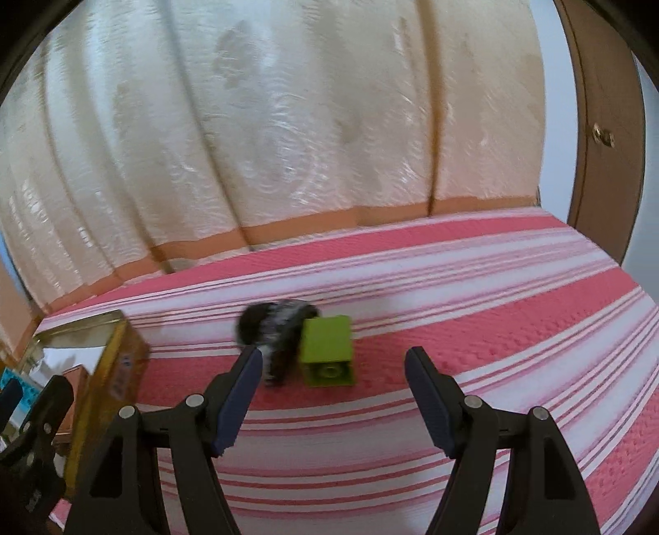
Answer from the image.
**Question:** Which is at a greater distance from the camera, pixel [204, 129] or the lime green block at [328, 350]?
**Answer:** Pixel [204, 129].

**Question:** Say the depth of pixel [448, 359]. No need to be exact.
**Answer:** 16 cm.

**Question:** How much further from the camera does pixel [190, 158] appear to be than pixel [519, 312]? No need to be exact.
**Answer:** 6 cm.

**Question:** Say which is more distant from the camera: pixel [241, 323] or pixel [508, 191].
**Answer:** Pixel [508, 191].

**Question:** how far away is pixel [131, 393] from the camera in this shot
No need to be exact.
**Answer:** 16 cm.

**Question:** Let me check the distance from the lime green block at [328, 350] to pixel [131, 393]. No need to be exact.
**Answer:** 19 cm.

